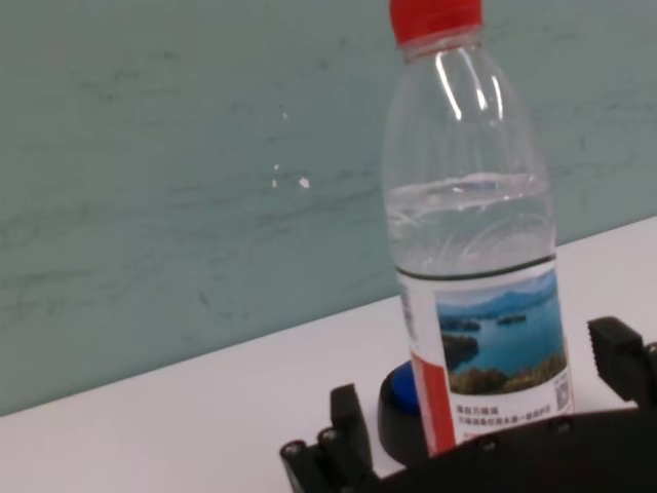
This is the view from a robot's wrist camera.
**Question:** More than 40cm between the camera and pixel (476,149)?
**Answer:** Nope.

**Question:** How far is pixel (143,245) to pixel (464,207)? No need to be exact.
**Answer:** 34cm.

**Question:** Along the viewing direction, how far away is pixel (464,207)? No need to be exact.
**Answer:** 21cm.

